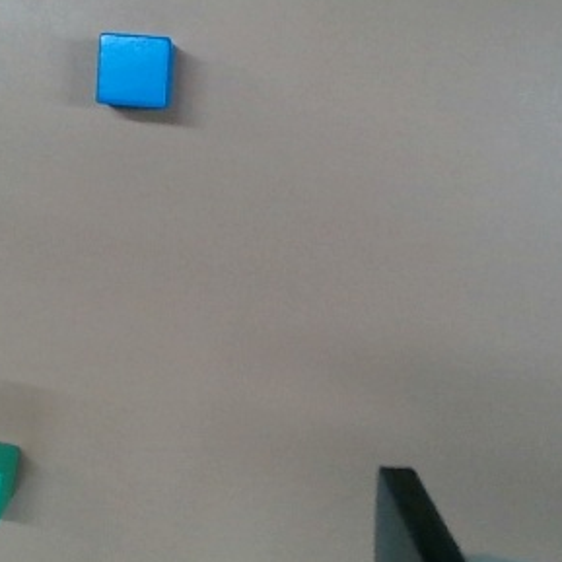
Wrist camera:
In a per-half count of items, which half's total, right or left, does the blue cube at (135, 69) add to?
Answer: left
Measuring sideways from the blue cube at (135, 69), which edge of the frame, right or left, could a ruler reach in the shortest distance?
Answer: left
